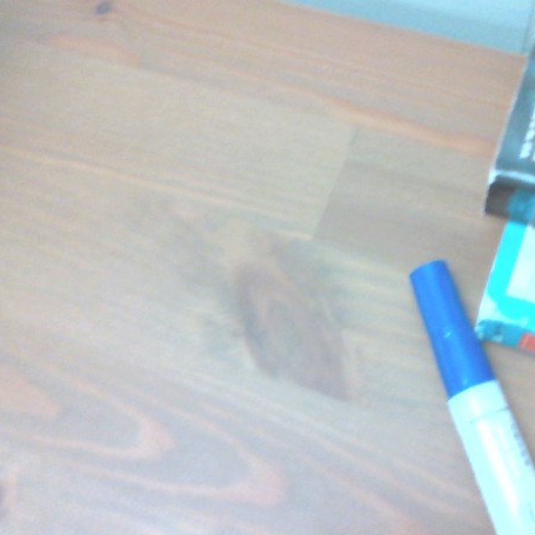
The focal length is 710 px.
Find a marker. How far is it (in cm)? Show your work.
Position in the image: (526, 526)
Endpoints: (458, 431), (508, 410)
Size in the image = sqrt((508 - 458)^2 + (431 - 410)^2) = 54 px
True size: about 1.7 cm
Depth = focal length * true size / size in the image = 710 * 1.7 / 54 = 22.4 cm
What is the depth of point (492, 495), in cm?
21.5
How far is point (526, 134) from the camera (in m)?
0.21
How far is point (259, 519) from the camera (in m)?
0.23
